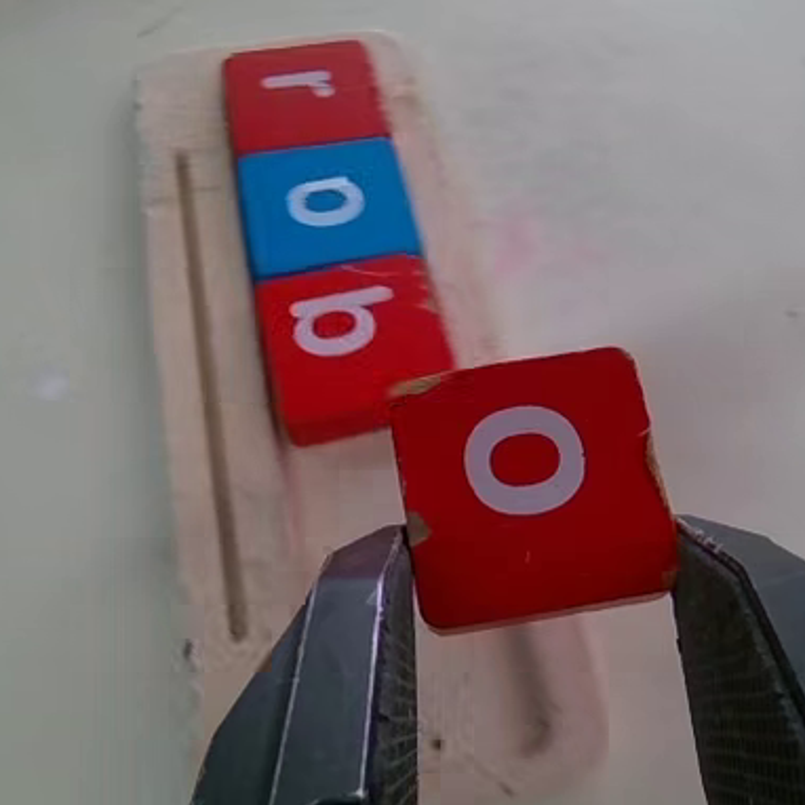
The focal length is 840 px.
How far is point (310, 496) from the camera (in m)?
0.143
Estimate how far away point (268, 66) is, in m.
0.181
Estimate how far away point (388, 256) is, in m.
0.160
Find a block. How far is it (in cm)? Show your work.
Location: (538, 513)
Edges: (405, 509), (655, 467)
Size in the image = √((655 - 405)² + (509 - 467)²) = 254 px
Real size ≈ 3.0 cm
Depth = focal length · real size / size in the image = 840 · 3.0 / 254 = 9.9 cm
